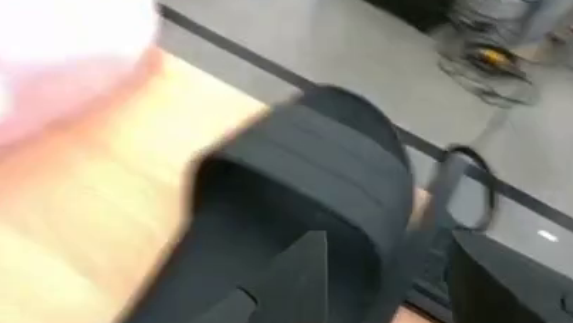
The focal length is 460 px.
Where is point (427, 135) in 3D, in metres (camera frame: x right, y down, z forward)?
(0.565, -0.103, 1.797)

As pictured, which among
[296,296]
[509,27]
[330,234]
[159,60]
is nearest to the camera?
[296,296]

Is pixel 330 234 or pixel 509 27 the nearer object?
pixel 330 234

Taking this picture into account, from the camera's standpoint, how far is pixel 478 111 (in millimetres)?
1939

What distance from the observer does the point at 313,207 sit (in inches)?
7.33

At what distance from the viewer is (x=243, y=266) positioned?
0.195 meters

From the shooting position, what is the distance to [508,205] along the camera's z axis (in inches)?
63.08

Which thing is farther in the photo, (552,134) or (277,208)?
(552,134)

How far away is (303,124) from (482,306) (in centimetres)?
15.5

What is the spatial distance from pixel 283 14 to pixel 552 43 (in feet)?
4.789

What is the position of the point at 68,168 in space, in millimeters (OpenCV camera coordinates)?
(-114, 4, 259)

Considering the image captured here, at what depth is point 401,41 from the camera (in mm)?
2222

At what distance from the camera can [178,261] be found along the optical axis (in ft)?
0.647

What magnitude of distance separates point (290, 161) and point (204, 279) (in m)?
0.060

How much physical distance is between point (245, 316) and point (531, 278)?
4.7 centimetres

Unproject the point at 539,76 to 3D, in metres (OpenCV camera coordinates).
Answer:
(1.269, -0.430, 2.183)

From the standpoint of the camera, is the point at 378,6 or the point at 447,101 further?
the point at 378,6

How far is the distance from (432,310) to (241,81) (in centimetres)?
170.7

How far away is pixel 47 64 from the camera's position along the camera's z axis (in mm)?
244

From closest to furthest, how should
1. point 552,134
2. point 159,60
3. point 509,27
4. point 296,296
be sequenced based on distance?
point 296,296 < point 159,60 < point 552,134 < point 509,27

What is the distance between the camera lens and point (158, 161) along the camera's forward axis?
269 mm

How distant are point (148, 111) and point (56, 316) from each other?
13.0cm

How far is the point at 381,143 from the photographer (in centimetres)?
24.7
